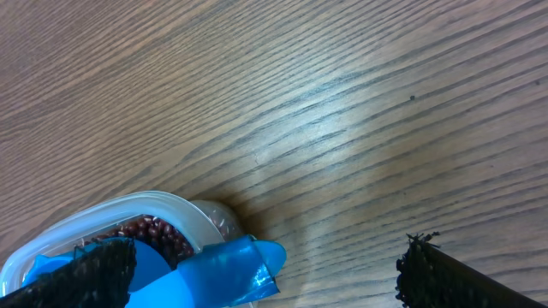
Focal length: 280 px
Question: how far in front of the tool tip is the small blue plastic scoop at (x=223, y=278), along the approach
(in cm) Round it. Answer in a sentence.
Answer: Depth-wise, along the approach, the small blue plastic scoop at (x=223, y=278) lies in front of the fingers by 1 cm.

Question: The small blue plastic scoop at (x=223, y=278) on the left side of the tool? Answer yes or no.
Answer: Yes.

